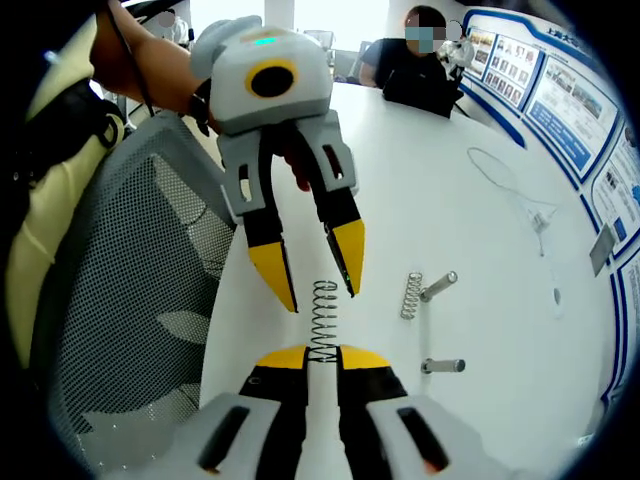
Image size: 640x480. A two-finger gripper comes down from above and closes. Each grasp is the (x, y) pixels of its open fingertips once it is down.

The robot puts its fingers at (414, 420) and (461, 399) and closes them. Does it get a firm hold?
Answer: No

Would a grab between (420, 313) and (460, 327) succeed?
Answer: No

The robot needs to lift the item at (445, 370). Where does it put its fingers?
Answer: [[417, 374], [462, 358]]

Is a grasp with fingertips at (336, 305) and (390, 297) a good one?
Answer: No

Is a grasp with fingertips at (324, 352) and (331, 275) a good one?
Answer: Yes

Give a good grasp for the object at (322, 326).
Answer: [[319, 352], [327, 275]]

